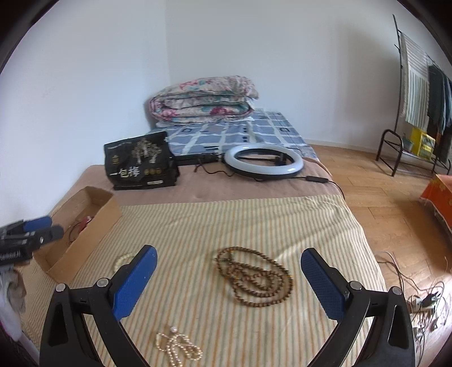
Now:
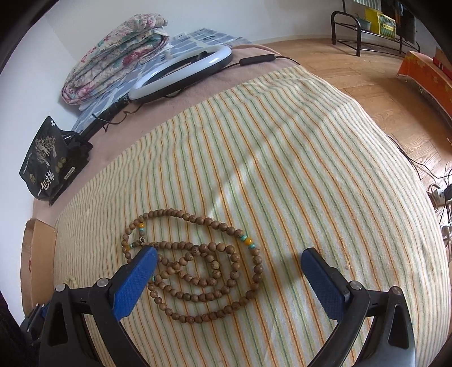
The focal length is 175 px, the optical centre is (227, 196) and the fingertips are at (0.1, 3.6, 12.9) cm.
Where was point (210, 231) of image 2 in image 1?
[273, 267]
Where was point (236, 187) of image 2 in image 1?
[289, 253]
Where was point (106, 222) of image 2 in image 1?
[199, 238]
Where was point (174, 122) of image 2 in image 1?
[261, 203]
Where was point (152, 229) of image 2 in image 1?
[238, 255]
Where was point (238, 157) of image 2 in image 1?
[294, 239]
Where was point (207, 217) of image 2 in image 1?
[274, 260]
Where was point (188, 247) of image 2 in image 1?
[259, 270]
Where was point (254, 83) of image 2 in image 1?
[311, 199]
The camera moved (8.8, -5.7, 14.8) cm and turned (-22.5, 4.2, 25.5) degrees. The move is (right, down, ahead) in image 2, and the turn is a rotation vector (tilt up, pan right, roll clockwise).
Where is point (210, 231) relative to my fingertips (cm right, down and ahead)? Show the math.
Same point in image 1: (273, 267)
Lens distortion: too large to triangulate
Depth by eye ≈ 13.5 cm
Right of the camera = (x - centre x) * depth / focal length = (210 - 227) * 13.5 / 175 = -1.3 cm
Down from the camera = (y - centre y) * depth / focal length = (231 - 196) * 13.5 / 175 = 2.7 cm
Offset = (right, down, depth) - fingertips = (-1.3, 2.7, 13.5) - (0.1, 3.6, 12.9) = (-1.4, -0.9, 0.6) cm
Between the fingers? maybe
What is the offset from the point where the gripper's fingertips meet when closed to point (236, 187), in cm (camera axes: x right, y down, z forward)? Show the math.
Same point in image 1: (289, 253)
Lens distortion: too large to triangulate
Depth by eye ≈ 14.6 cm
Right of the camera = (x - centre x) * depth / focal length = (236 - 227) * 14.6 / 175 = 0.8 cm
Down from the camera = (y - centre y) * depth / focal length = (187 - 196) * 14.6 / 175 = -0.8 cm
Offset = (right, down, depth) - fingertips = (0.8, -0.8, 14.6) - (0.1, 3.6, 12.9) = (0.7, -4.4, 1.7) cm
Between the fingers? no
